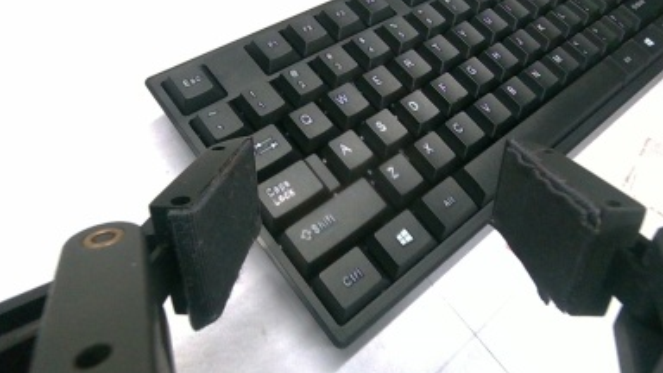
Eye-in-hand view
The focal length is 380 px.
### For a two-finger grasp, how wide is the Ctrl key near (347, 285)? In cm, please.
Looks like 2.0cm.

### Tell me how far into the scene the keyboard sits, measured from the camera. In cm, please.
15.7cm, roughly.

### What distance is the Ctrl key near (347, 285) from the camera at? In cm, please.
It's about 12.2cm away.

